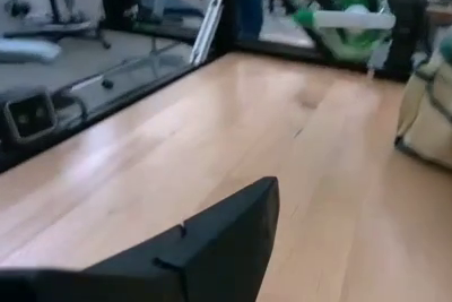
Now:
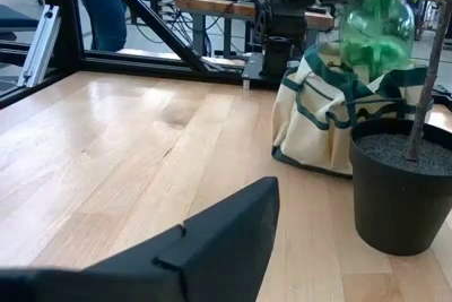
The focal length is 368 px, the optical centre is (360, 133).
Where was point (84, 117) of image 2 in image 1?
[233, 93]
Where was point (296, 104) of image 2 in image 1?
[427, 96]
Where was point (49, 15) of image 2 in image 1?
[215, 3]
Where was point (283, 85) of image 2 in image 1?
[414, 76]
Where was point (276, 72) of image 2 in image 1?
[399, 64]
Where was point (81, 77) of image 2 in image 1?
[233, 58]
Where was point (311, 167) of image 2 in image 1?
[434, 163]
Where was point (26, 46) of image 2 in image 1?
[193, 29]
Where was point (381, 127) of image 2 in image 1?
out of view
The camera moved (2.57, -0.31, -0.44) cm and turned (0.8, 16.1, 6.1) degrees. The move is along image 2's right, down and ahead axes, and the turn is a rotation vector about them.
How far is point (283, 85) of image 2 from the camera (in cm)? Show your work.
Same point in image 1: (414, 76)
Lens distortion: small
Corrected for the turn = (414, 76) rotated by (-0.8, -16.1, -6.1) degrees = (304, 81)
Parallax in x = 304 - 283 = 21 px
Pixels from centre = 304 - 360 = -56 px
Depth = (focal length * move right - pixels from centre * move ahead) / parallax = (368 * 2.57 - (-56) * (-0.44)) / 21 = (945.76 - 24.64) / 21 = 921.12 / 21 = 43.9 cm
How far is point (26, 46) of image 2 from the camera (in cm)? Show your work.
Same point in image 1: (193, 29)
Lens distortion: small
Corrected for the turn = (193, 29) rotated by (-0.8, -16.1, -6.1) degrees = (34, 42)
Parallax in x = 34 - 26 = 8 px, too small to triangulate
Estimated depth: about 63.3 cm
